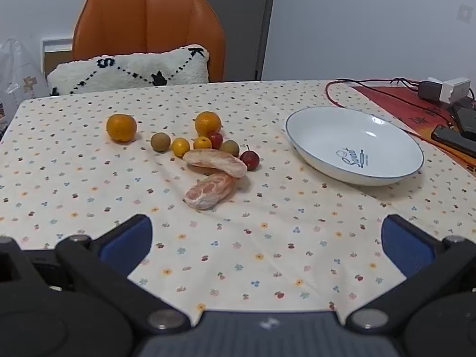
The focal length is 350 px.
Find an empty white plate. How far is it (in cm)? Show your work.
Pixel: (354, 146)
Edge pixels: (283, 125), (421, 169)
Span in the image = √((421 - 283)² + (169 - 125)²) = 145 px
Physical span ≈ 20.6 cm
Distance from the camera = focal length · physical span / span in the image = 350 · 20.6 / 145 = 49.7 cm
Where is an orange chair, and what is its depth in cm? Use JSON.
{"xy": [148, 24], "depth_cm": 101.8}
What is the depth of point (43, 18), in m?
1.550
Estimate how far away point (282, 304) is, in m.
0.272
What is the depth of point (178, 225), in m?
0.340
